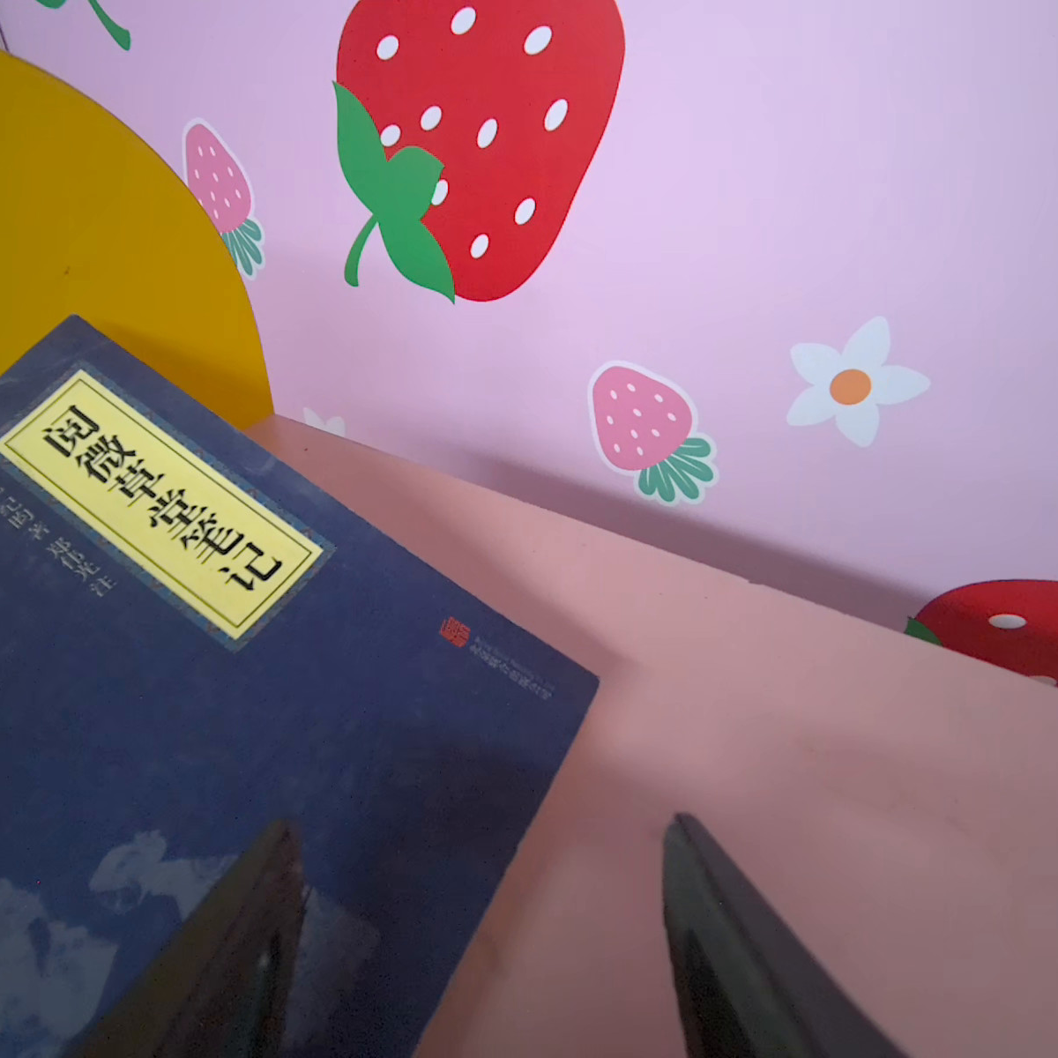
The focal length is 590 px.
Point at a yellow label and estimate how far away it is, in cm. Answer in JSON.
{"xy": [224, 553], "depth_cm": 15.6}
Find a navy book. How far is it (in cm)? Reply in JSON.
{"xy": [83, 651], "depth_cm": 13.7}
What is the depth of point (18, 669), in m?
0.133
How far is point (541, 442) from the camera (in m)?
0.420
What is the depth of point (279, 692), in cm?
13.7
